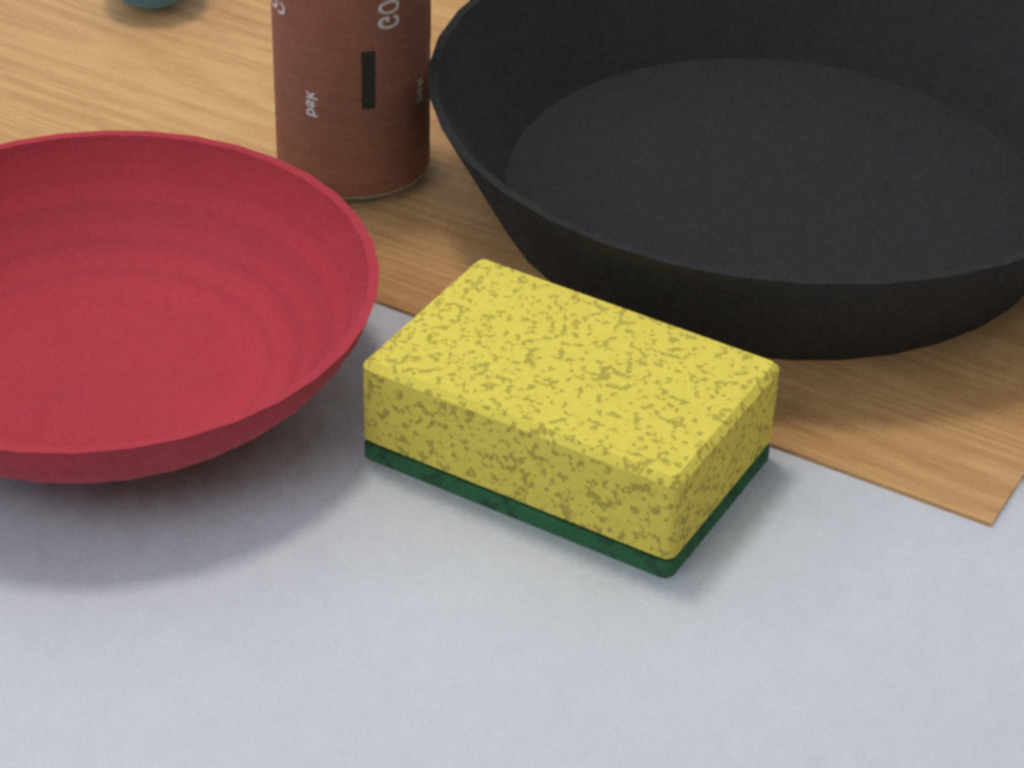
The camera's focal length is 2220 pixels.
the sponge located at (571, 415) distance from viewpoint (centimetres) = 61.2
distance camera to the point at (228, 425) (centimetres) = 59.9
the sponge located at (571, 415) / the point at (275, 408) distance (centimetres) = 8.1
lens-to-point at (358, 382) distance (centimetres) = 68.0
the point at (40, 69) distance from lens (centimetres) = 82.8
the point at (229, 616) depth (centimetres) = 59.5
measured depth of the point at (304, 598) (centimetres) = 60.2
